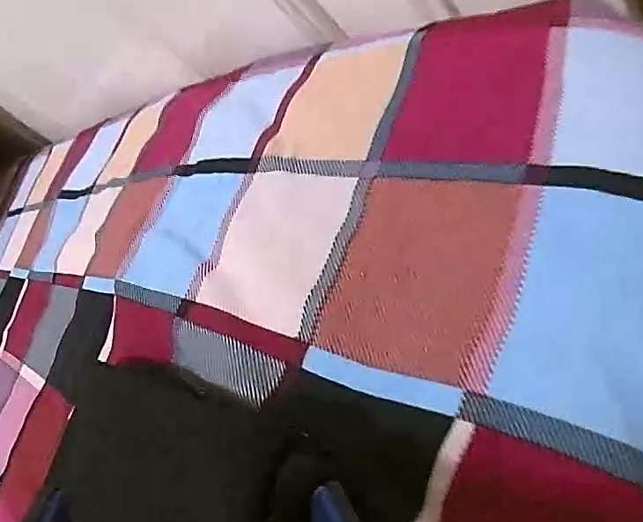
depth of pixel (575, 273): 14.7 centimeters
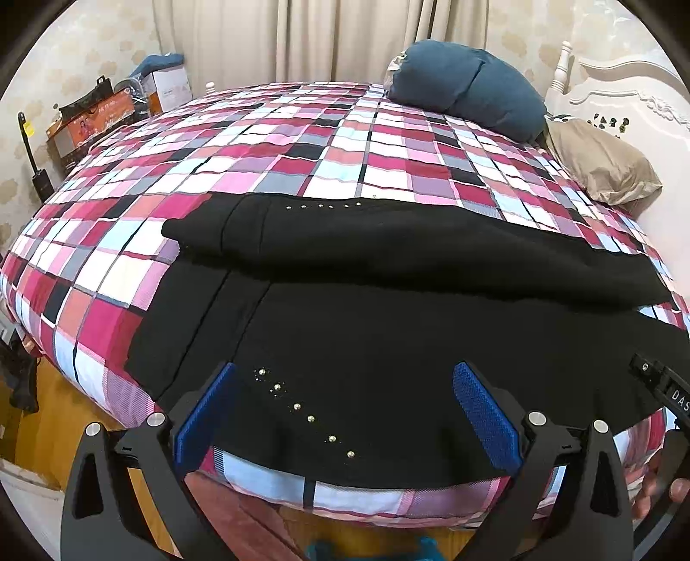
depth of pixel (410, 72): 57.8 centimeters
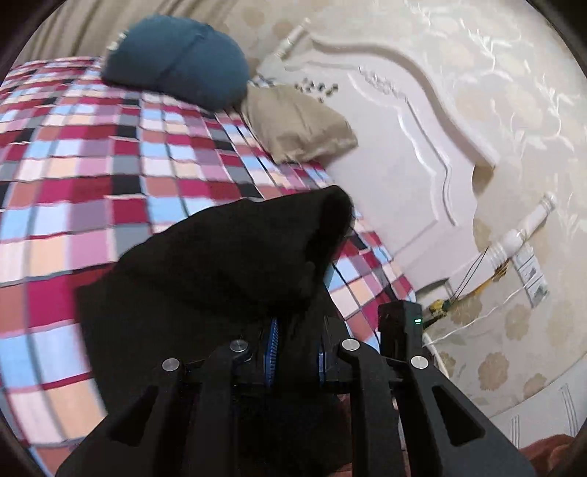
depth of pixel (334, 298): 41.4 centimeters
